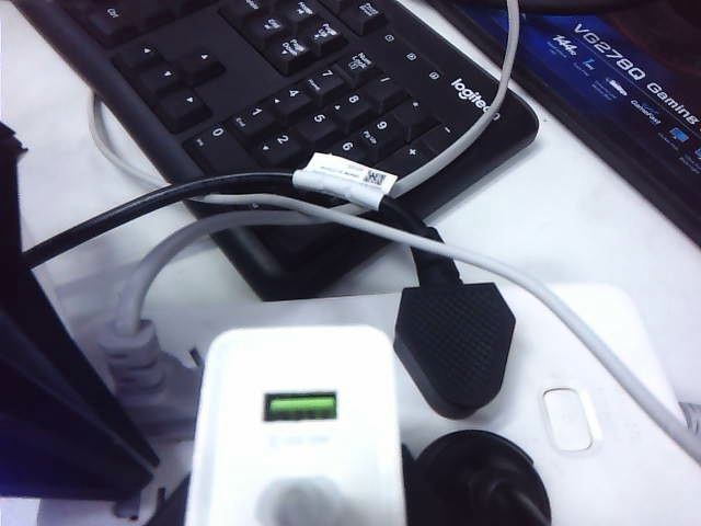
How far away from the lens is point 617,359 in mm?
152

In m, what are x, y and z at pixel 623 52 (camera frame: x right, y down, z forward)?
(0.139, -0.109, 0.259)

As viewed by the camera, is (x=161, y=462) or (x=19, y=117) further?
(x=19, y=117)

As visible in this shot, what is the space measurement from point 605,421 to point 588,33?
21.1 centimetres

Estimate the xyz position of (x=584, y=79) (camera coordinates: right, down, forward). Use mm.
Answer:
(113, -91, 250)

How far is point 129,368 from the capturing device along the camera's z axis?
0.391ft

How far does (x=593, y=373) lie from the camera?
0.154 metres

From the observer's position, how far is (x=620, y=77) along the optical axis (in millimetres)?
251

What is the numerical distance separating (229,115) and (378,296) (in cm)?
10.8

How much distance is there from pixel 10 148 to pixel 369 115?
0.452ft

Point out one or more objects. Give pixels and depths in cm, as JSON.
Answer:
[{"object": "black plug", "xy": [455, 343], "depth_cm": 13.9}, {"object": "small green-lit port", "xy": [298, 407], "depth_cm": 8.2}]

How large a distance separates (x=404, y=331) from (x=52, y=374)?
0.086m

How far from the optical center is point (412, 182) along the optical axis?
200 millimetres

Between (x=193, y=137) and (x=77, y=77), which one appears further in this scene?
(x=77, y=77)

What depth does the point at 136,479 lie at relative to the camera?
0.277 ft

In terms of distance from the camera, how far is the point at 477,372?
0.445 ft

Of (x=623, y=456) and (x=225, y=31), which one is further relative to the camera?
(x=225, y=31)

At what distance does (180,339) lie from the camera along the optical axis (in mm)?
151
